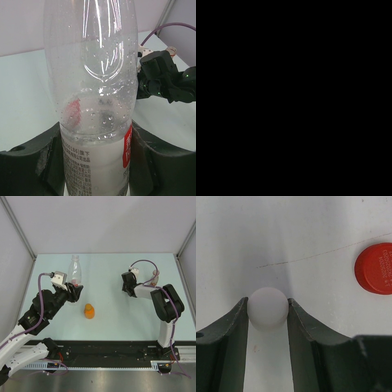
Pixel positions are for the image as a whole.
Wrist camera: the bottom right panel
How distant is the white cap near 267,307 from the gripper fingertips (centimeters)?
1.3 centimeters
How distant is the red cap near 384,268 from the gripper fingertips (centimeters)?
9.3 centimeters
